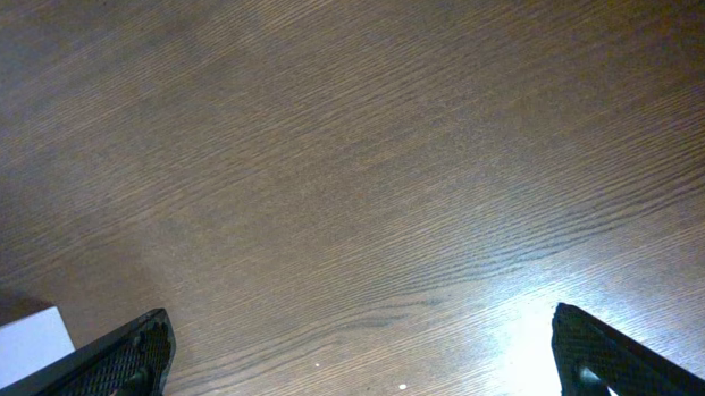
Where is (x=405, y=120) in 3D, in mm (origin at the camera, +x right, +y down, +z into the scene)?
(45, -66, 313)

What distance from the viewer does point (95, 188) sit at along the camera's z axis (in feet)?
1.095

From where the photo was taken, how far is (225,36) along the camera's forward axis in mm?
317

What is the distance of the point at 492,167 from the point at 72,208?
0.381m

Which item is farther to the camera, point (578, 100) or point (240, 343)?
point (240, 343)

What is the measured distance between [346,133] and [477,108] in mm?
112

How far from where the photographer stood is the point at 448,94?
0.310 meters

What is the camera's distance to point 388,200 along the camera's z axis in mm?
319

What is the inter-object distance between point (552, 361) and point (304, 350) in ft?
0.917

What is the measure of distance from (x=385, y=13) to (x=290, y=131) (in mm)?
128

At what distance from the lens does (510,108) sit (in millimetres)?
308

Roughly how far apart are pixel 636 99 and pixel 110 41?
0.454 m

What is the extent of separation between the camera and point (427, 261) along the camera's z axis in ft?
1.053

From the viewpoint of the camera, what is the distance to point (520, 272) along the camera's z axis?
0.317 metres

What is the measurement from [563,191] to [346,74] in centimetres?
20.8

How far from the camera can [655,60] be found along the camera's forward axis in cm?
29.8

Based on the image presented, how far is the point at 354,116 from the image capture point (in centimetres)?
31.6

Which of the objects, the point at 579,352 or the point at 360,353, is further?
the point at 360,353

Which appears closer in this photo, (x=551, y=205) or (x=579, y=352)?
(x=579, y=352)

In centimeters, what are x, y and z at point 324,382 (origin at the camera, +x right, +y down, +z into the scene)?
(-2.6, 16.8, 33.5)

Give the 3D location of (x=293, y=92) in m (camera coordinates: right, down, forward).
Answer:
(-0.051, -0.091, 0.317)
